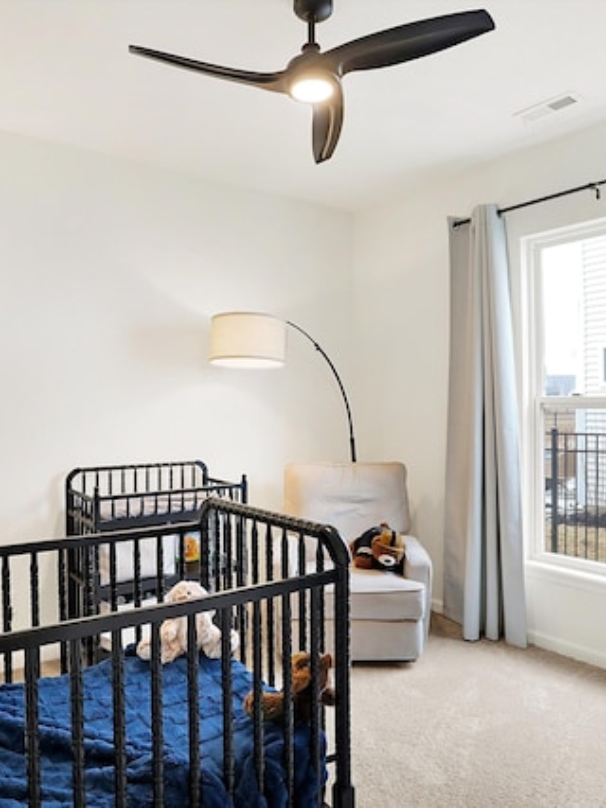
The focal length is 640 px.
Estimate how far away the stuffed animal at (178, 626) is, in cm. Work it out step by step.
Edges: (136, 646), (221, 646)
Physical span: about 24.3 cm
Apparent span = 221 - 136 = 85 px
Depth = focal length * physical span / apparent span = 640 * 24.3 / 85 = 183.0 cm
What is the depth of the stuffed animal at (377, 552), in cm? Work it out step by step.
Edges: (349, 549), (404, 549)
Physical span: about 28.5 cm
Apparent span = 404 - 349 = 55 px
Depth = focal length * physical span / apparent span = 640 * 28.5 / 55 = 331.6 cm
